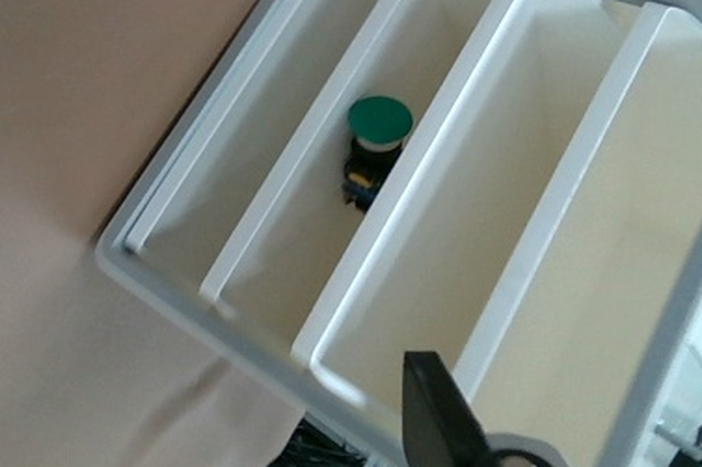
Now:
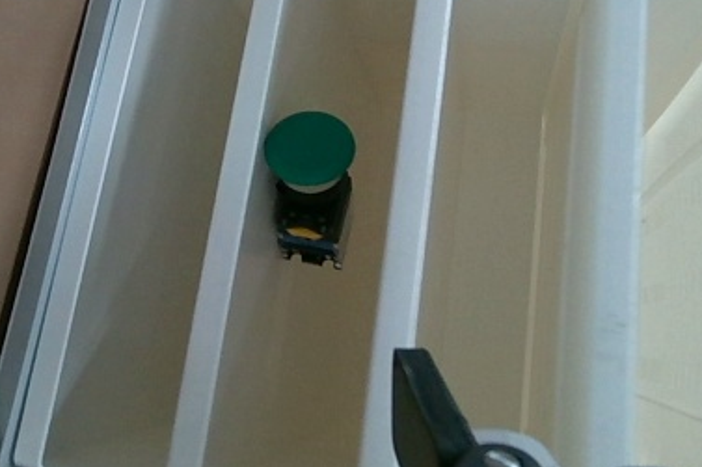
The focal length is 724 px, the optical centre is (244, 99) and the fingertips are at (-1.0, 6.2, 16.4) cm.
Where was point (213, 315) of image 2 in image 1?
[265, 202]
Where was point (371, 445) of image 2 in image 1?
[319, 308]
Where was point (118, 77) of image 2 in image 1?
[273, 33]
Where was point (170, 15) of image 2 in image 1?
[323, 7]
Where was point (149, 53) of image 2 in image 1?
[300, 26]
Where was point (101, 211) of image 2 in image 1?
[231, 116]
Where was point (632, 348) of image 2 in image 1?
[523, 291]
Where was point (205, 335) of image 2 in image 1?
[255, 213]
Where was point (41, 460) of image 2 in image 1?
[141, 247]
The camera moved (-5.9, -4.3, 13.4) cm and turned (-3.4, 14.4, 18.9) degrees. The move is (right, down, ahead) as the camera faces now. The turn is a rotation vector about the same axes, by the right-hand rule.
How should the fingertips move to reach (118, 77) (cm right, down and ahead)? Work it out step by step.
Same point in image 1: (273, 33)
Lens distortion: small
Without the rotation = (273, 33) rotated by (3.4, -14.4, -18.9) degrees = (60, 12)
Parallax in y = 12 - 77 = -65 px
Pixels from centre = 12 - 99 = -87 px
Depth = (focal length · move down - pixels from centre · move ahead) / parallax = (724 · (-4.3) - (-87) · 13.4) / (-65) = (-3113.2 - (-1165.8)) / (-65) = -1947.4 / (-65) = 30.0 cm
Right of the camera = (x - centre x) · depth / focal length = (118 - 244) · 30.0 / 724 = -5.2 cm
Down from the camera = (y - centre y) · depth / focal length = (77 - 99) · 30.0 / 724 = -0.9 cm
Offset = (right, down, depth) - fingertips = (-5.2, -0.9, 30.0) - (-1.0, 6.2, 16.4) = (-4.2, -7.1, 13.6) cm
If I closed now, would that point be between the fingertips? no
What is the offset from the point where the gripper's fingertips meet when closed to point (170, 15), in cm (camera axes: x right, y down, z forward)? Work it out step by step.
Same point in image 1: (323, 7)
Lens distortion: small
Without the rotation = (323, 7) rotated by (3.4, -14.4, -18.9) degrees = (101, -28)
Parallax in x = 101 - 170 = -69 px
Pixels from centre = 101 - 244 = -143 px
Depth = (focal length · move right - pixels from centre · move ahead) / parallax = (724 · (-5.9) - (-143) · 13.4) / (-69) = (-4271.6 - (-1916.2)) / (-69) = -2355.4 / (-69) = 34.1 cm
Right of the camera = (x - centre x) · depth / focal length = (170 - 244) · 34.1 / 724 = -3.5 cm
Down from the camera = (y - centre y) · depth / focal length = (15 - 99) · 34.1 / 724 = -4.0 cm
Offset = (right, down, depth) - fingertips = (-3.5, -4.0, 34.1) - (-1.0, 6.2, 16.4) = (-2.5, -10.2, 17.7) cm
If I closed now, would that point be between the fingertips? no
